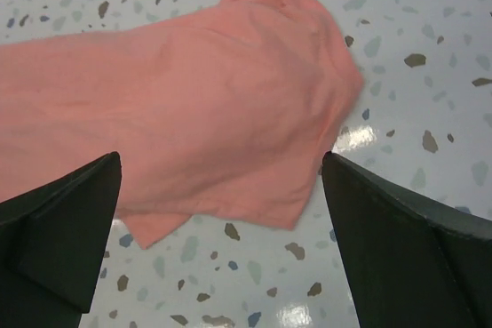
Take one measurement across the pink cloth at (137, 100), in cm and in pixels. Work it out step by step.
Real span ≈ 23.7 cm
Endpoints: (119, 32), (173, 229)
Span in pixels = sqrt((173 - 119)^2 + (229 - 32)^2) = 204 px
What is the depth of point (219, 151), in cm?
33.4
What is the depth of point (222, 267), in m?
0.335
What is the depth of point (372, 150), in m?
0.325
